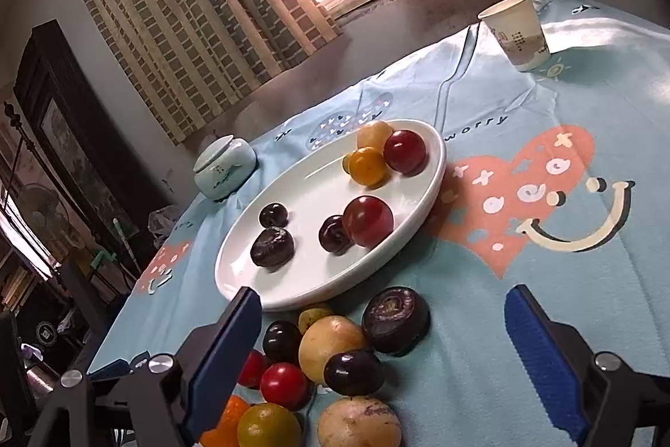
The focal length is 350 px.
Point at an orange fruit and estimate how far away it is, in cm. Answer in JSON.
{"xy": [366, 164], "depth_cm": 33.8}
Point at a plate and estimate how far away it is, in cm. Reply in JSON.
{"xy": [315, 190], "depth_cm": 41.8}
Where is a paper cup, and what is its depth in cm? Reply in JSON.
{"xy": [512, 19], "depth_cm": 34.8}
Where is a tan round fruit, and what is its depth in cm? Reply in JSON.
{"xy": [359, 434], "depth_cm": 13.5}
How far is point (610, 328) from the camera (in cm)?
13.4
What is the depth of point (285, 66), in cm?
105.5
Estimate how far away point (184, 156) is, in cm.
145.4
